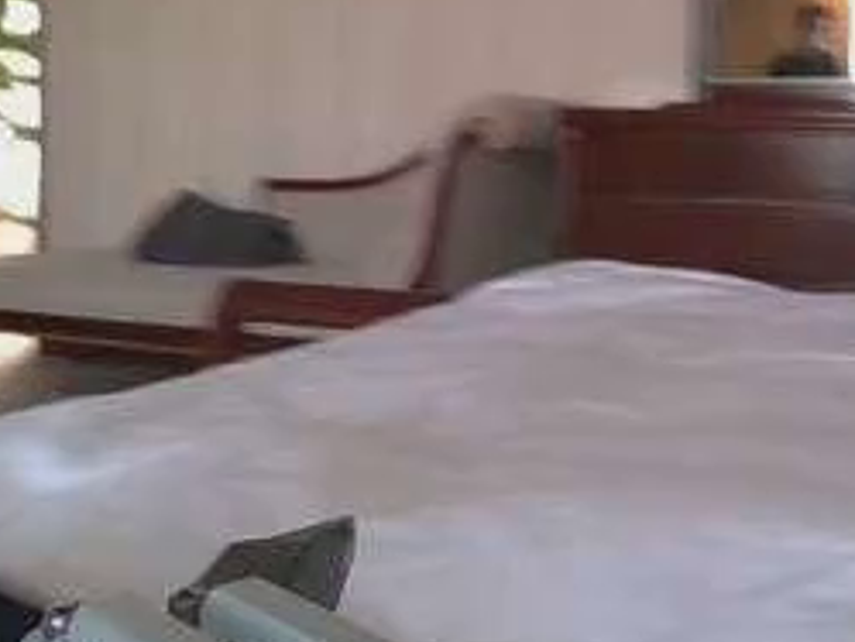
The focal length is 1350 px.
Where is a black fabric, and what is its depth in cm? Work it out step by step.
Pixel: (197, 228)
Opposite edges: (147, 224), (298, 237)
Apparent size = sqrt((298 - 147)**2 + (237 - 224)**2) = 152 px
Real size ~ 45.5 cm
Depth = focal length * real size / apparent size = 1350 * 45.5 / 152 = 404.1 cm
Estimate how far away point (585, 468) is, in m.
0.81
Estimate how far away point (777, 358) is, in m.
1.17
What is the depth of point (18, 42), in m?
5.04
